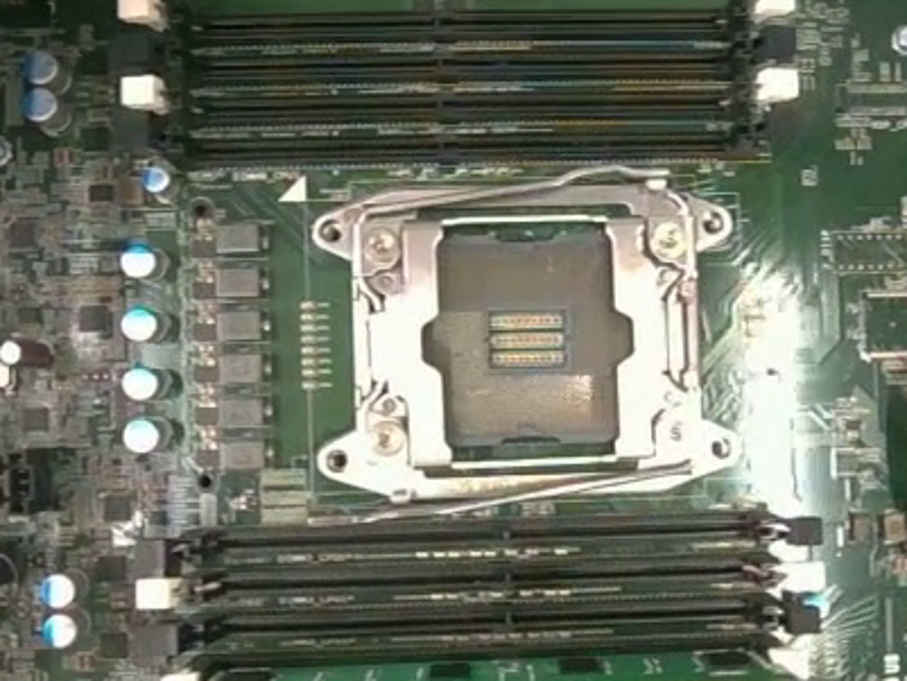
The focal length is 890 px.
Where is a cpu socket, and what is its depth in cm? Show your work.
Position in the image: (523, 315)
Opposite edges: (354, 339), (698, 329)
Span in the image = √((698 - 354)² + (339 - 329)²) = 344 px
True span ≈ 8.4 cm
Distance = focal length × true span / span in the image = 890 × 8.4 / 344 = 21.7 cm
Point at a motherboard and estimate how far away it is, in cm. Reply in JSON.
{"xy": [439, 345], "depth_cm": 21.7}
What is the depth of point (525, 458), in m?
0.22
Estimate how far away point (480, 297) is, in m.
0.22
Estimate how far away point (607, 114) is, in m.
0.22
